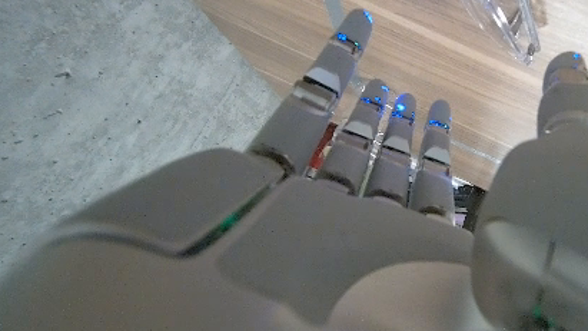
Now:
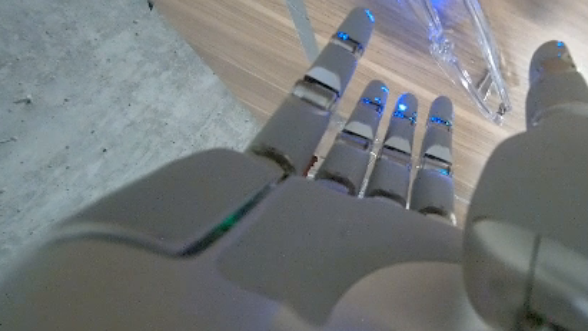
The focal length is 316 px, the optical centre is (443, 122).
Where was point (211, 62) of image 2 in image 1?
[227, 31]
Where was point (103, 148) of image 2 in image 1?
[138, 119]
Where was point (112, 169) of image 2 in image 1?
[147, 140]
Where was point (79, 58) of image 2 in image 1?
[107, 30]
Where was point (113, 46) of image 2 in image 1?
[137, 18]
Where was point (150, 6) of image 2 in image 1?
out of view
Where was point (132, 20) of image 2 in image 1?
out of view
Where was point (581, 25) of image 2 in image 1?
out of view
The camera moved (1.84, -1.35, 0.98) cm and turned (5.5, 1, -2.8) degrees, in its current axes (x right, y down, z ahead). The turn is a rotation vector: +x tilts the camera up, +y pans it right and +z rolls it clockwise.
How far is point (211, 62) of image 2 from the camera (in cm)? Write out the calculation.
In image 1: (227, 31)
Lens distortion: small, but non-square pixels can throw off triangulation
Estimated depth: about 45.9 cm
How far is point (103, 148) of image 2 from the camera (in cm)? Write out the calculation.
In image 1: (138, 119)
Lens distortion: small
With the camera's turn undone = (138, 119) rotated by (-5.5, -1, 2.8) degrees = (126, 134)
Disparity in x = 126 - 103 = 23 px
Pixels from centre = 126 - 443 = -317 px
Depth = (focal length * move right - pixels from centre * move ahead) / disparity = (316 * 1.84 - (-317) * 0.98) / 23 = (581.44 - (-310.66)) / 23 = 892.1 / 23 = 38.8 cm
